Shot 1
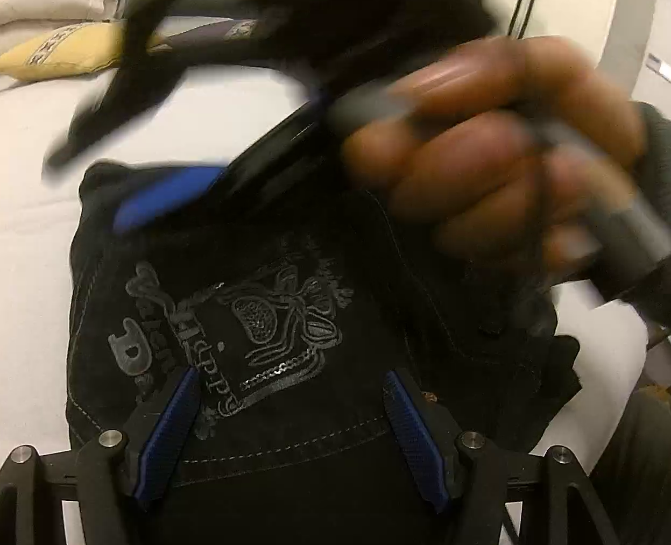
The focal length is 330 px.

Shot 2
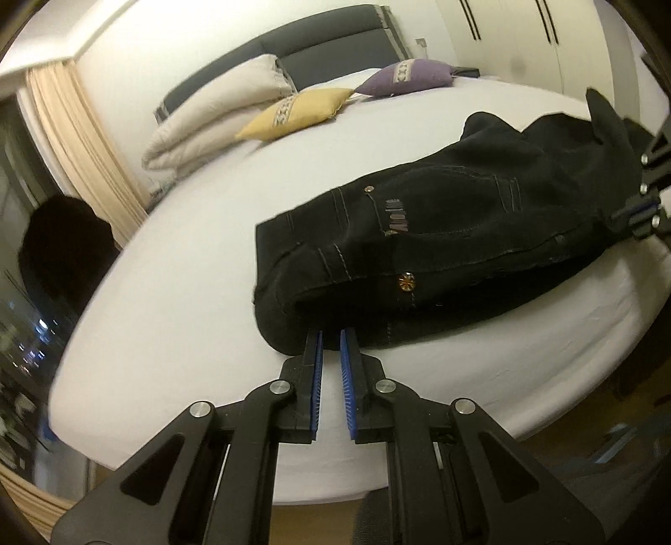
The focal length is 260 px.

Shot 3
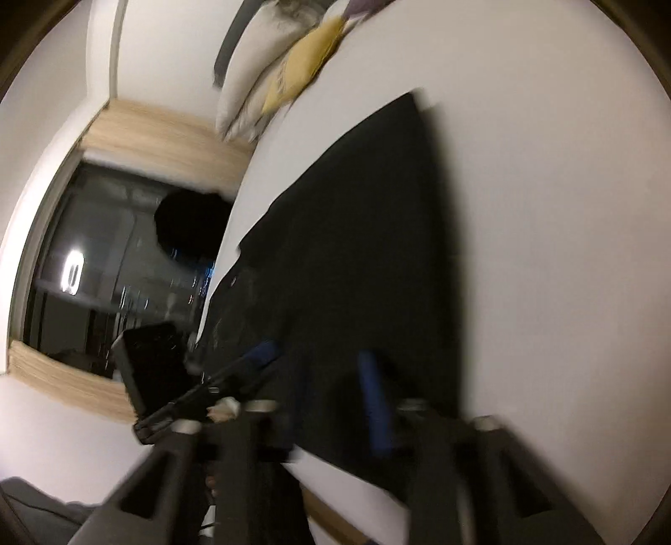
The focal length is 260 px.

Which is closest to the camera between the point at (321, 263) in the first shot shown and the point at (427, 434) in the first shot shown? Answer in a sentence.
The point at (427, 434) in the first shot shown is closest.

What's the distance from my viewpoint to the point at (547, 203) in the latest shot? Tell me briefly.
7.0 cm from the camera.

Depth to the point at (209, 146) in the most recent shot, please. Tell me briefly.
Close to 229.8 cm.

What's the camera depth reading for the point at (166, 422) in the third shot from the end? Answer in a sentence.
I'd estimate 7.8 cm.

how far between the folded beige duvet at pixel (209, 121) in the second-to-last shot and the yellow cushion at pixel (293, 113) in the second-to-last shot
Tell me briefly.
About 78.3 cm apart.

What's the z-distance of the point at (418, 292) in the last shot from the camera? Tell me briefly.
Approximately 11.1 cm.

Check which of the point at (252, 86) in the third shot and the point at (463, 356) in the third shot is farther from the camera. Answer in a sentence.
The point at (252, 86) in the third shot is deeper.

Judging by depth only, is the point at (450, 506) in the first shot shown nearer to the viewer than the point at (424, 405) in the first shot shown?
Yes

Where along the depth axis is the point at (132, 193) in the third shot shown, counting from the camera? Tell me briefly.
Looks like 202.6 cm.

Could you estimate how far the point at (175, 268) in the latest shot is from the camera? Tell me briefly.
Roughly 234.1 cm from the viewpoint.

